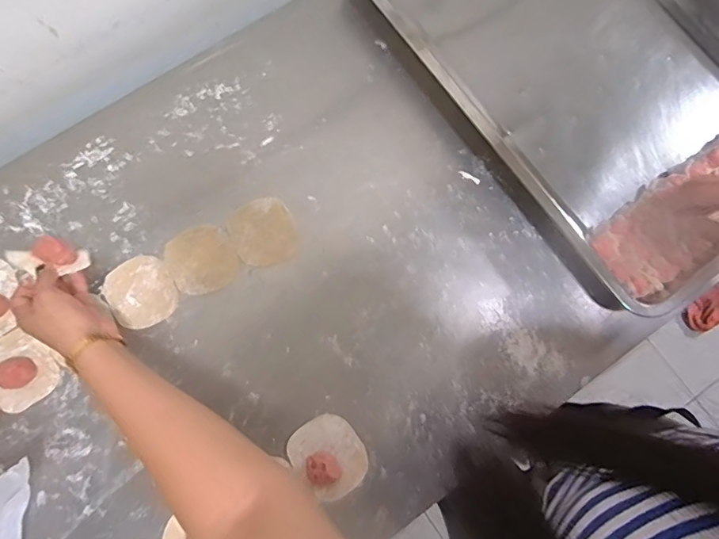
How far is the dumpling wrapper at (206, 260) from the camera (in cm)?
55.0
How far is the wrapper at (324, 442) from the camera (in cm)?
50.1
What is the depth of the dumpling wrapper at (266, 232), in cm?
55.9
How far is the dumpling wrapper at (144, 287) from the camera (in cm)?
54.3
